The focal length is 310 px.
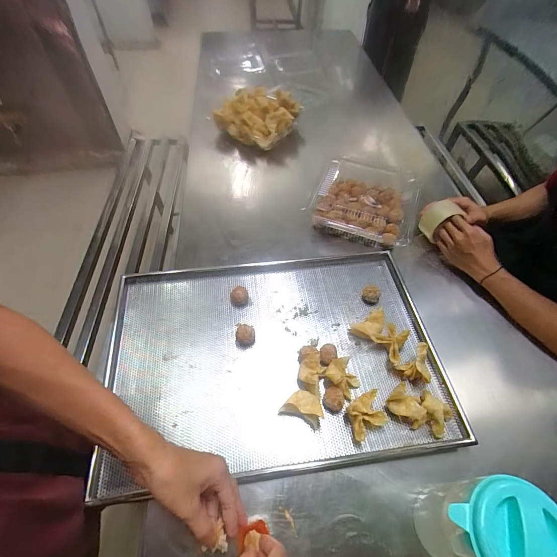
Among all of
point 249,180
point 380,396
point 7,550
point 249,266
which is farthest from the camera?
point 249,180

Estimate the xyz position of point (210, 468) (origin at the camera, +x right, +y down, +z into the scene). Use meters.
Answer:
(-0.084, 0.237, 0.381)

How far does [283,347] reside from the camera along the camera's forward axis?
0.61m

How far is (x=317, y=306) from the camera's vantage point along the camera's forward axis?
66.7cm

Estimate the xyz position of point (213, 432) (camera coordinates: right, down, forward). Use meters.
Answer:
(-0.111, 0.263, 0.521)

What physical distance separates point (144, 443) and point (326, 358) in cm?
34.6

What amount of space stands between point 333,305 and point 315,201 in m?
0.27

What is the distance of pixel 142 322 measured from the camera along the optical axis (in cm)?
63.7

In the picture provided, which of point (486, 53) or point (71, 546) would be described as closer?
point (71, 546)

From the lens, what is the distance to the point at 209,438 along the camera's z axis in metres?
0.52

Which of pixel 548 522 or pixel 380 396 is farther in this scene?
pixel 380 396

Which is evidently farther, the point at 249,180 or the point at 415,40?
the point at 415,40

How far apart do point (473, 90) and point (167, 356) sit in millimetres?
2538

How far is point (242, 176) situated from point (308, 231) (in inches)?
11.91

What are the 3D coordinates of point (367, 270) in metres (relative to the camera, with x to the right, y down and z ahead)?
(0.206, -0.019, 0.708)

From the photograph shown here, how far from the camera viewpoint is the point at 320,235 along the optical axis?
80.2 centimetres

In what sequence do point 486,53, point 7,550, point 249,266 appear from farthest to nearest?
point 486,53 > point 249,266 > point 7,550

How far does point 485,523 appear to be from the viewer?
1.074ft

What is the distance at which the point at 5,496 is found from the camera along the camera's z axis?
1.041 ft

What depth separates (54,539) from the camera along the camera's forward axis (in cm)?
35.9

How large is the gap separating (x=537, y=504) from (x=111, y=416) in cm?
48.3

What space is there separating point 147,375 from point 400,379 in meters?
0.47

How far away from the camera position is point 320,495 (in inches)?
18.98
